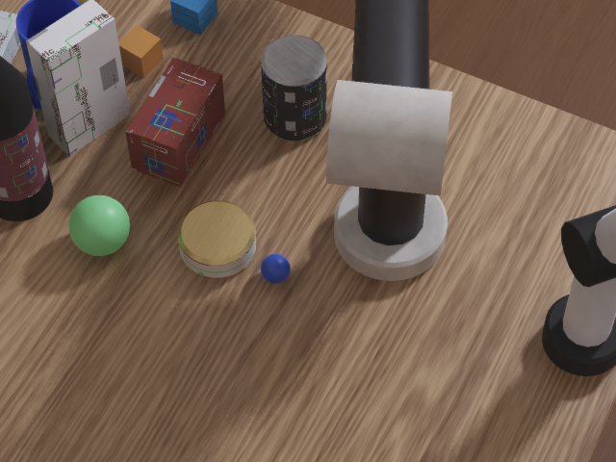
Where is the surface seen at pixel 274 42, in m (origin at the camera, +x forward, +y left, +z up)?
(1.766, 0.037, 0.212)

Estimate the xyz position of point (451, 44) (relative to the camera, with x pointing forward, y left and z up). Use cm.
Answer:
(270.9, -24.8, 32.1)

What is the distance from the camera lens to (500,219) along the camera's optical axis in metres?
1.764

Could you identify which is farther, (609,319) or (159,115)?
(159,115)

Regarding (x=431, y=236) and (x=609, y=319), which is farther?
(x=431, y=236)

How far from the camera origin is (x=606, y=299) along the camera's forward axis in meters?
1.556

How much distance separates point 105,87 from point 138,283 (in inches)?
9.12

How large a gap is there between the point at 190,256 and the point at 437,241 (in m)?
0.269

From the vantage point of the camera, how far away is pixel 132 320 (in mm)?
1695

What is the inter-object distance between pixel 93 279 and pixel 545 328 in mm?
493

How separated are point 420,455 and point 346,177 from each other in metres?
0.360

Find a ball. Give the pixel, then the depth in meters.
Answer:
(275, 269), 1.695 meters

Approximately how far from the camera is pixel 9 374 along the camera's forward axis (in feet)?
5.444

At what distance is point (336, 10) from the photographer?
2754 mm

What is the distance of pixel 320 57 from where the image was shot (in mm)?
1754

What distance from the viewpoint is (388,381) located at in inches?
65.04

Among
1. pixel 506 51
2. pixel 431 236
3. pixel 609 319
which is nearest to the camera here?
pixel 609 319

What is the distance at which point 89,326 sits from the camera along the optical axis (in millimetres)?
1691
